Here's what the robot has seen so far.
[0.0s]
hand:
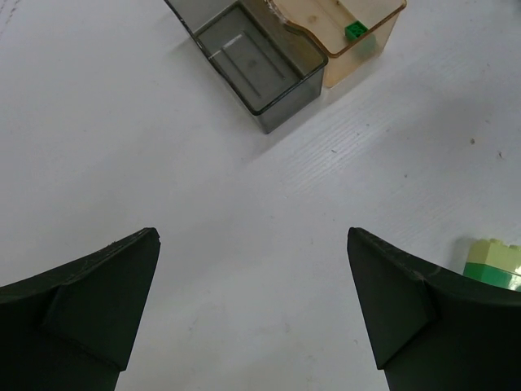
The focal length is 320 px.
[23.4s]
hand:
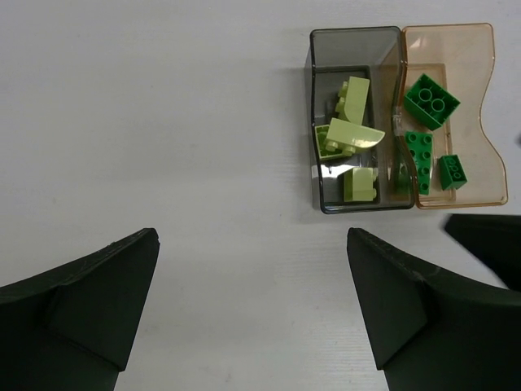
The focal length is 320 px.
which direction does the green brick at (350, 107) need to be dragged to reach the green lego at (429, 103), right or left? Right
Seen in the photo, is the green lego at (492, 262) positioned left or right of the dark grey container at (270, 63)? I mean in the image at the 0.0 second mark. Right
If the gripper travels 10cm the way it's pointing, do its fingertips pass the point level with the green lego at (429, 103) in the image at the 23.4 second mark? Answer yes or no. No
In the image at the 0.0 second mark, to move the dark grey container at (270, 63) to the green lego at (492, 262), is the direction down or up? Down
